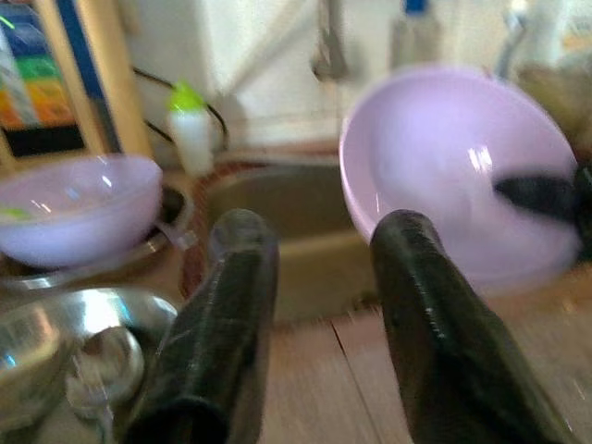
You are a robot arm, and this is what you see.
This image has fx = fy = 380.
The distance from the camera to the small green-capped bottle near (191, 125) comes out to forty-five centimetres.
With the spoon near (97, 362) set to zero depth, the held bowl near (453, 177) sits at eight centimetres.
The depth at point (350, 346) is twenty-two centimetres.
Out of point (16, 163) and point (270, 178), the one further from the camera is point (270, 178).
